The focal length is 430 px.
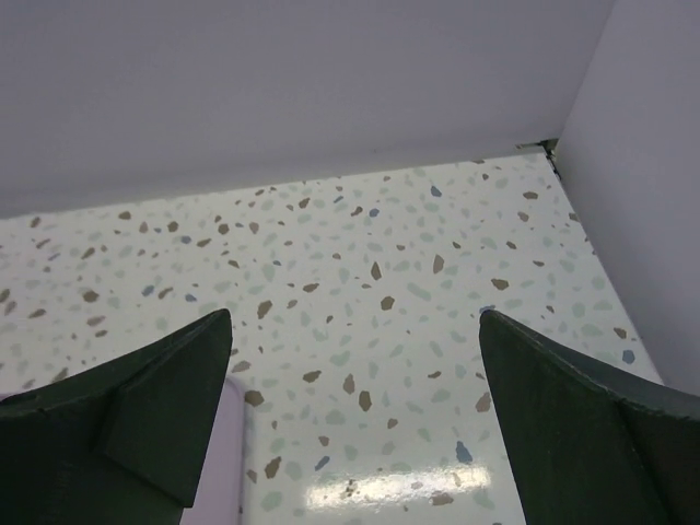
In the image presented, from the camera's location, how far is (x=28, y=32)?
1.422 feet

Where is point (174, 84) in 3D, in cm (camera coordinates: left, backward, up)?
(21.5, -49.7, 21.5)

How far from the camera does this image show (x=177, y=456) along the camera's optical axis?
10.4 cm

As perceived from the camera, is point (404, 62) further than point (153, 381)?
Yes

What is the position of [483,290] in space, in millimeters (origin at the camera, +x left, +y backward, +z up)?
(-142, -487, -24)

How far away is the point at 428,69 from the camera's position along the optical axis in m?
0.52

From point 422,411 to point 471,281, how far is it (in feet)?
0.53

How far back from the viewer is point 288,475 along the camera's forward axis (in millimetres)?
392

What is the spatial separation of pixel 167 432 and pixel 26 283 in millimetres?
569

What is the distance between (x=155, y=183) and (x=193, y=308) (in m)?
0.23

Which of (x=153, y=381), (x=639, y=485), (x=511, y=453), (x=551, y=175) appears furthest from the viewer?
(x=551, y=175)

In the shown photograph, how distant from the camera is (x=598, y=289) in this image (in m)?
0.48

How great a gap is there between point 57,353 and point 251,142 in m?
0.34

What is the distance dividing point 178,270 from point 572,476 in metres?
0.52

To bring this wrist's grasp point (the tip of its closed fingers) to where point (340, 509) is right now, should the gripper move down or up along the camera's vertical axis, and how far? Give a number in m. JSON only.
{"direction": "down", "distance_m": 0.192}

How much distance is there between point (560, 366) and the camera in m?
0.09

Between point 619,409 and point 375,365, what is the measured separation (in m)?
0.38

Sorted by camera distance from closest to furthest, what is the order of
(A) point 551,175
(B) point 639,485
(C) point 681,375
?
(B) point 639,485 < (C) point 681,375 < (A) point 551,175

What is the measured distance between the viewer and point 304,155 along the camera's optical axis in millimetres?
606

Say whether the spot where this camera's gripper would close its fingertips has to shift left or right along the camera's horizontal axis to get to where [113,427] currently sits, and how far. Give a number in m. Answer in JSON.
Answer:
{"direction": "left", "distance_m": 0.043}

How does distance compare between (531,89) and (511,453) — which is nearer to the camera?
(511,453)

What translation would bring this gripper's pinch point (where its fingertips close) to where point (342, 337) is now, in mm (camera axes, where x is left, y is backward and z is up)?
(16, -316, -56)

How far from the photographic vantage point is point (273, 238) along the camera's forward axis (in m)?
0.55

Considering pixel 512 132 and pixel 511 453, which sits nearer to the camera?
pixel 511 453

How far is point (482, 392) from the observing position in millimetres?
425

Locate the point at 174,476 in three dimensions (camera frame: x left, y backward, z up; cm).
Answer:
(4.5, -10.3, -5.0)

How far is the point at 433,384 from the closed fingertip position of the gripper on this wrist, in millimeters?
308
